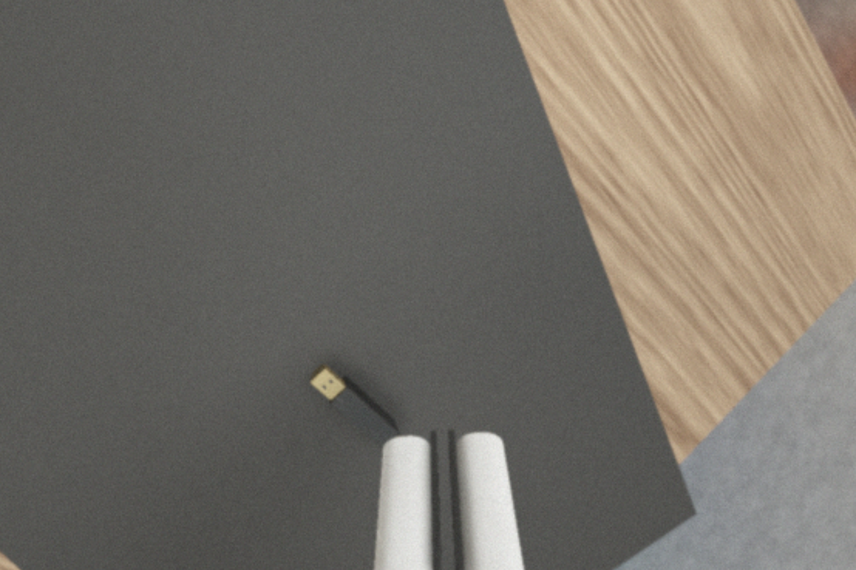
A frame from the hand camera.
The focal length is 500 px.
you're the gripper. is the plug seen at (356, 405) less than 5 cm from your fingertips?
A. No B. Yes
A

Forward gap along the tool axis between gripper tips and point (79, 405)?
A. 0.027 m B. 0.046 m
B

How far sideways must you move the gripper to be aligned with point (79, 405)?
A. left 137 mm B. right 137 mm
A

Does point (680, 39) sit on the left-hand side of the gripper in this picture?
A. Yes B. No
B

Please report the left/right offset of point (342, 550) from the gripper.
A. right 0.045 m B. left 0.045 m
B

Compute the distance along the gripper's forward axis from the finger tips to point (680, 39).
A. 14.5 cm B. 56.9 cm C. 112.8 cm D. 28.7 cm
A

